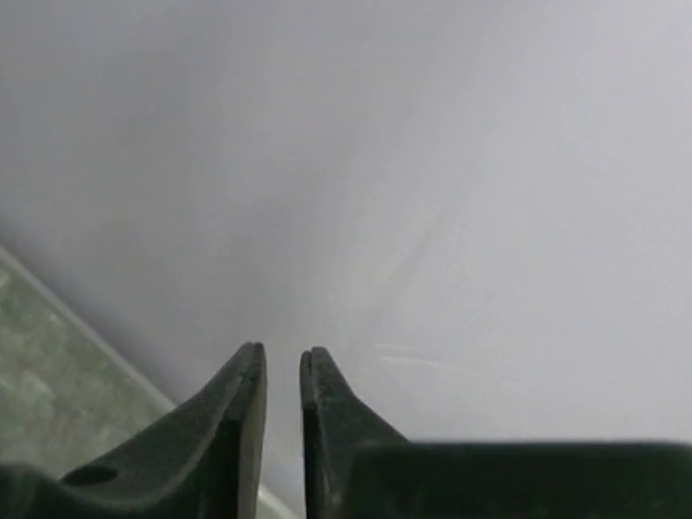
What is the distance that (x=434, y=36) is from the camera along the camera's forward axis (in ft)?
1.260

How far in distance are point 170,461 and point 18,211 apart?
539mm

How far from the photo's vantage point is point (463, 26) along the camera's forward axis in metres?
0.377

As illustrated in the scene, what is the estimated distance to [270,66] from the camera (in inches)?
16.43

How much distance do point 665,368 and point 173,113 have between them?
40.0cm

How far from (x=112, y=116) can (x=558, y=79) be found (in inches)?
12.25

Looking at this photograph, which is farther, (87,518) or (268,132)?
(268,132)

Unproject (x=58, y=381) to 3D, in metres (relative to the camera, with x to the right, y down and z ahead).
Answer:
(-0.234, 0.099, 0.499)

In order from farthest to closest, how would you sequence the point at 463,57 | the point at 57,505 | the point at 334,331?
the point at 334,331 > the point at 463,57 > the point at 57,505

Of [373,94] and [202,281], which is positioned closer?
[373,94]

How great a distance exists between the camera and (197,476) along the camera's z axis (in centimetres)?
7.3

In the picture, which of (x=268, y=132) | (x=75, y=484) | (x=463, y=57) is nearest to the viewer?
(x=75, y=484)

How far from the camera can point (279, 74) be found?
419 mm

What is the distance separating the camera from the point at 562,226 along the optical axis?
1.402 feet

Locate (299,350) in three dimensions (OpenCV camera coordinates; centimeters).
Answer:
(-4.1, 7.8, 54.0)

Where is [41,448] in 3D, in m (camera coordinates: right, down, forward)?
(-0.231, 0.143, 0.460)

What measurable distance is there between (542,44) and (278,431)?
408 millimetres

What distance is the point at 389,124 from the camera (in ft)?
1.373

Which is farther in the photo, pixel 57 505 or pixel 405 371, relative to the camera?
pixel 405 371

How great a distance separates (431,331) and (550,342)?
8.8 centimetres

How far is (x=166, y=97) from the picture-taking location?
0.447 metres

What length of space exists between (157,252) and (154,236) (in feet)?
0.050

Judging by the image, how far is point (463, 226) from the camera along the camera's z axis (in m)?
0.444
